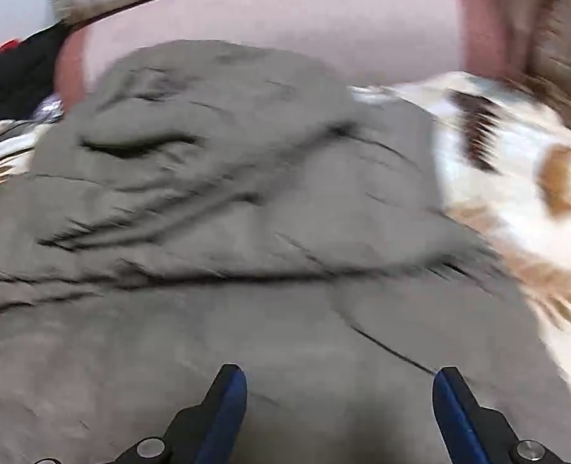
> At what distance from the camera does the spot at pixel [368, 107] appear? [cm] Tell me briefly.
Approximately 29.3 centimetres.
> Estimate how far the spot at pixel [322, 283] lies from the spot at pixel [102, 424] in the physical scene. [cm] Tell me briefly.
~16.5 centimetres
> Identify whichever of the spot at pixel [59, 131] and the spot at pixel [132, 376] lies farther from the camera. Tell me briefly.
Farther: the spot at pixel [59, 131]
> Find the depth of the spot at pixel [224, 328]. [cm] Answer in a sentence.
It's about 23.2 centimetres away.
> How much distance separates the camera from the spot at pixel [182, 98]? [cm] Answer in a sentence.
It's roughly 30.8 centimetres from the lens.
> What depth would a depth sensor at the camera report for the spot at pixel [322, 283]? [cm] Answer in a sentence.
It's about 24.0 centimetres away.
